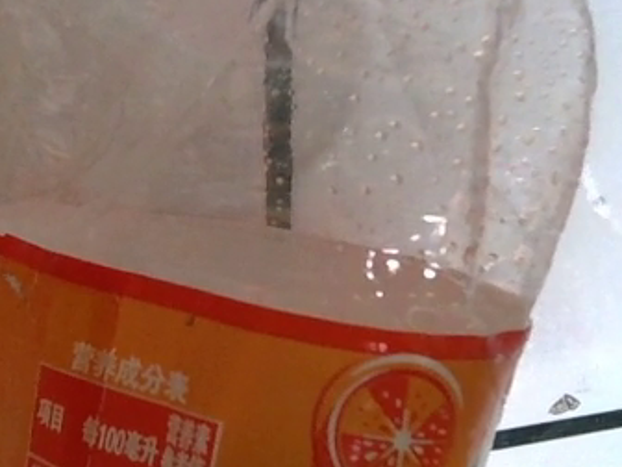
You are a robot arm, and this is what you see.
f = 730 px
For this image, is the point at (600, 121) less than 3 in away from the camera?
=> No.
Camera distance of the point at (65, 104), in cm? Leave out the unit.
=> 9.5
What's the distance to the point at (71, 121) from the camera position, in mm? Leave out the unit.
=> 96
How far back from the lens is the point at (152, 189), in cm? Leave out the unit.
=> 10.0
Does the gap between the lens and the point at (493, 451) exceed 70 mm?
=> Yes.
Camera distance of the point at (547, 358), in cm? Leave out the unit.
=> 13.4
